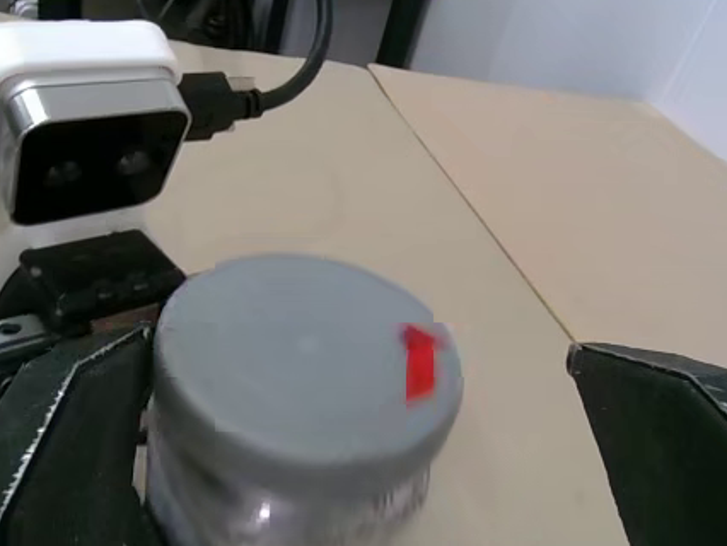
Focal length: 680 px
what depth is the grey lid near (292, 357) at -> 4.0 in, roughly.
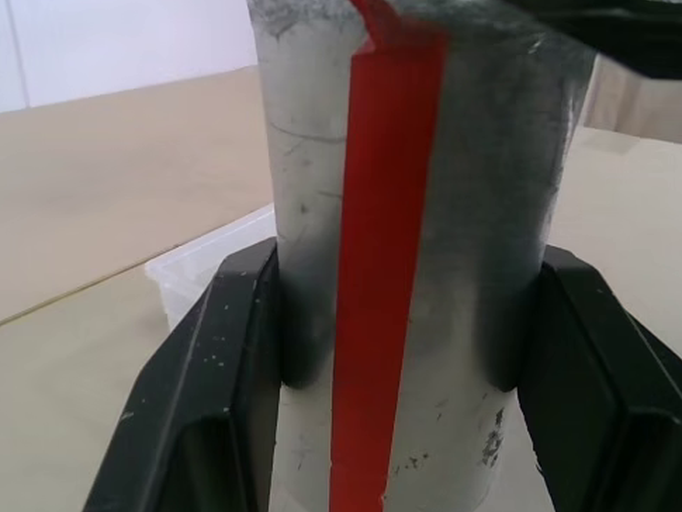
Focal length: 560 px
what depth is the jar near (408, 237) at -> 2.7 in, roughly.
